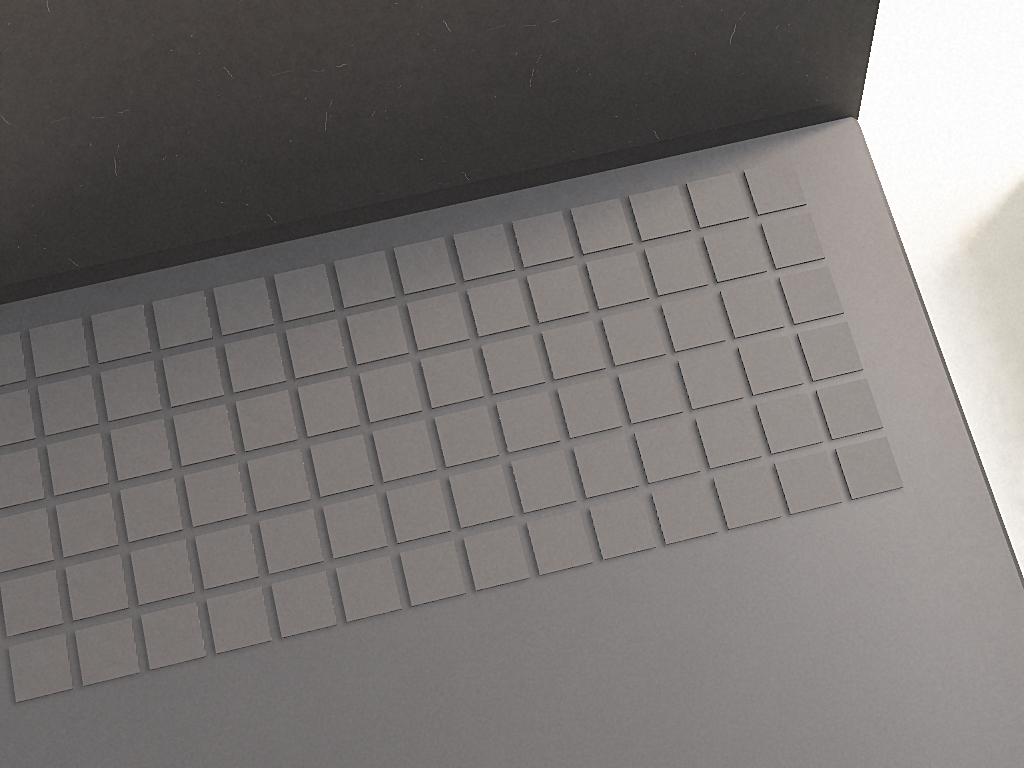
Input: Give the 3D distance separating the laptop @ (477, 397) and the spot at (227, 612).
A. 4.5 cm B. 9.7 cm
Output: B
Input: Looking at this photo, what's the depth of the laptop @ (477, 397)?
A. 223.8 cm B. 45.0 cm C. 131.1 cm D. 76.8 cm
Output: B
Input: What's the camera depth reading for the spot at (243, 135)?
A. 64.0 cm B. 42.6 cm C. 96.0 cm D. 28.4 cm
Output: B
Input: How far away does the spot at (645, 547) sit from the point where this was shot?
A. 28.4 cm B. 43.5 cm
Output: B
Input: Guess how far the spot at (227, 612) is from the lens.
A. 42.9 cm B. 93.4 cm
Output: A
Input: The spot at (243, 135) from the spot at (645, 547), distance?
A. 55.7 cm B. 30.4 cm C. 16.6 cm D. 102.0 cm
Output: C
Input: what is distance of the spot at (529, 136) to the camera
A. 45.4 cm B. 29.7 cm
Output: A
